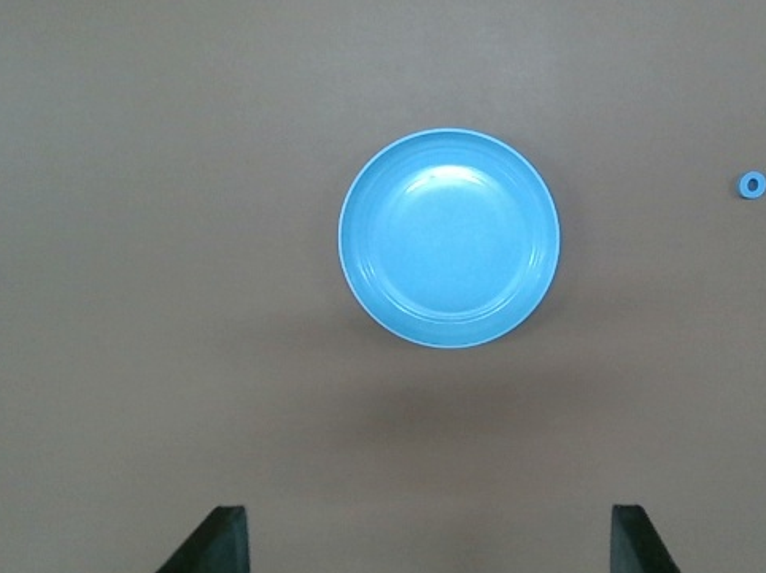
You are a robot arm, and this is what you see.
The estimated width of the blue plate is 19.8cm.
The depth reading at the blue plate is 56.6cm.
